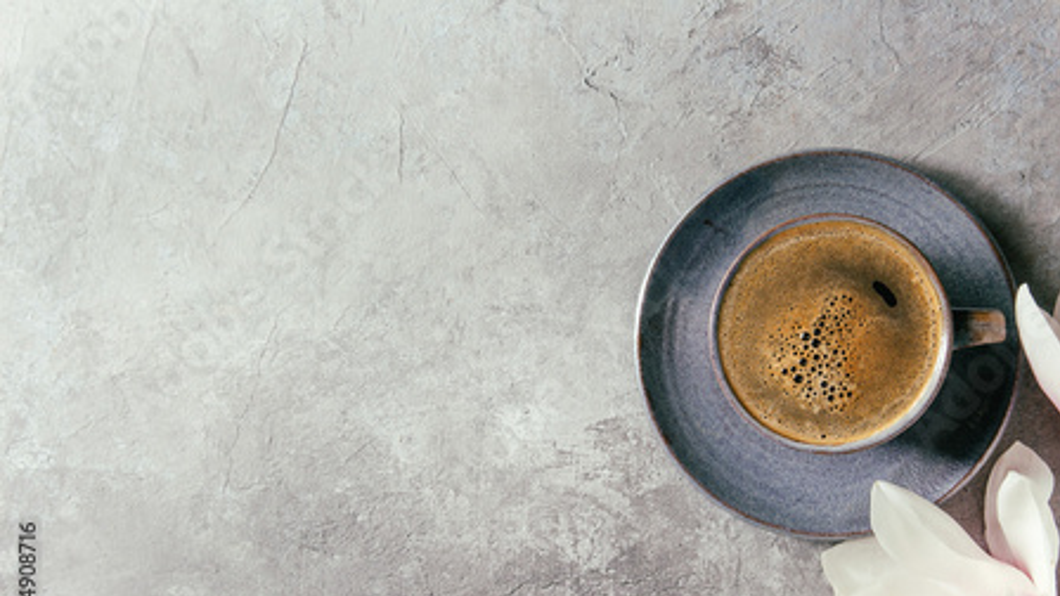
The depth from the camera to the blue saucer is 0.512 m.
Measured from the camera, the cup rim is 0.482 m away.
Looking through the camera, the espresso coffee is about 0.497 m away.
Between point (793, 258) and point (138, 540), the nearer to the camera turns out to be point (793, 258).
